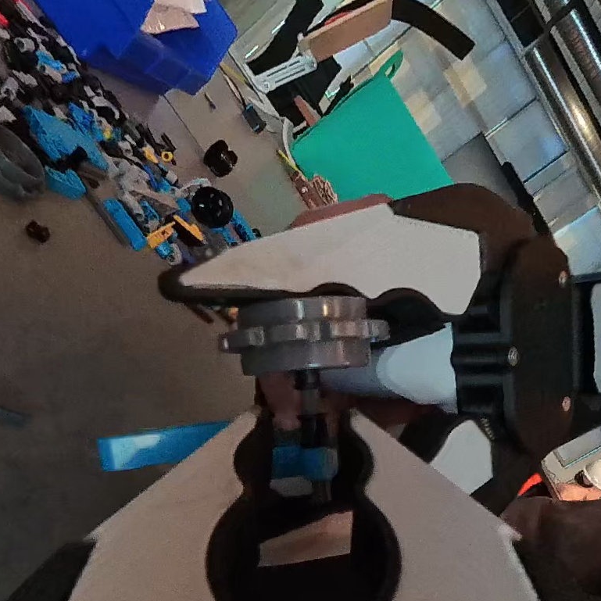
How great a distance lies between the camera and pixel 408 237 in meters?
0.174

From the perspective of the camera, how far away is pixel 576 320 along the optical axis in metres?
0.232

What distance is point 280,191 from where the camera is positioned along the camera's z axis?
3.726 feet

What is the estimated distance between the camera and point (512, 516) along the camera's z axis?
0.402 meters

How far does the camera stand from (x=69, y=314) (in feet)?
0.977

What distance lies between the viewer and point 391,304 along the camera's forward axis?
0.180 meters

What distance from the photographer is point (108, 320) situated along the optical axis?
1.070ft

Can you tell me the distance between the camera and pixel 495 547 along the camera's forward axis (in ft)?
0.283
